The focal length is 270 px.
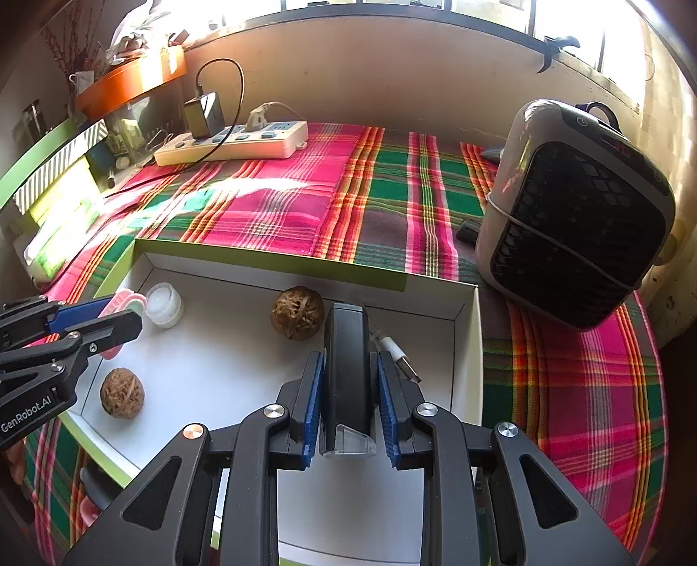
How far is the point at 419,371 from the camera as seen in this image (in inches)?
5.38

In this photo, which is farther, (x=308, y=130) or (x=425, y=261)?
(x=308, y=130)

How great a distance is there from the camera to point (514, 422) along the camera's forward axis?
0.117 meters

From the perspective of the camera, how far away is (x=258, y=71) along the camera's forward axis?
35.7 centimetres

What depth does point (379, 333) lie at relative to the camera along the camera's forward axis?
141 millimetres

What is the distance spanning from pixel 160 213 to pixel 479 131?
484 mm

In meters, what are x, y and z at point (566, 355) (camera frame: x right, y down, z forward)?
(0.153, 0.045, 0.137)

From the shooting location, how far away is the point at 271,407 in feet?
0.253

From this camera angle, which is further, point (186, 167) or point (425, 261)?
point (186, 167)

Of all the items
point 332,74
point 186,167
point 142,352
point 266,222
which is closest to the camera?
point 142,352

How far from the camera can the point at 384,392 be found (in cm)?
8.7

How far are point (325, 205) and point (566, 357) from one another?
0.750 ft

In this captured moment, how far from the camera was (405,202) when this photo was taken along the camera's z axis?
0.757 ft

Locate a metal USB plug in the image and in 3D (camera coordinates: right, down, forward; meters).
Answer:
(403, 359), at (0.028, 0.033, 0.126)

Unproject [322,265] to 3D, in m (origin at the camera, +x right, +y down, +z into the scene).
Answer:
(-0.013, -0.014, 0.141)

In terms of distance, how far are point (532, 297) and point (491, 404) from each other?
0.072 m

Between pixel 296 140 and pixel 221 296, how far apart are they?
0.766ft

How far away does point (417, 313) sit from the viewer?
15.3cm
